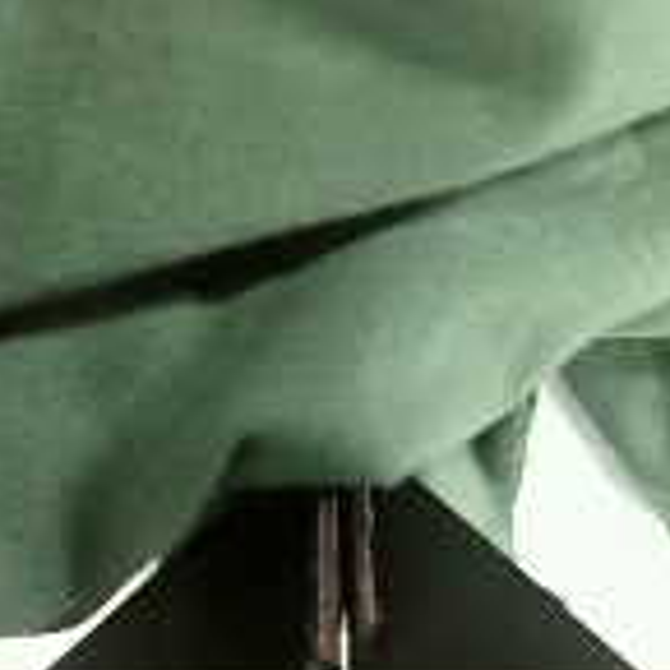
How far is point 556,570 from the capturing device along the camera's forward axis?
295mm

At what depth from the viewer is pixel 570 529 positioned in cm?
29.2

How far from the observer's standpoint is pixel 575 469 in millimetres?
283

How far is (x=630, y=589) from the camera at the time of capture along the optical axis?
322 millimetres

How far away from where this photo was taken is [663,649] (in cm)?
34.7

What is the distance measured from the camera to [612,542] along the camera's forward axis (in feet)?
1.008
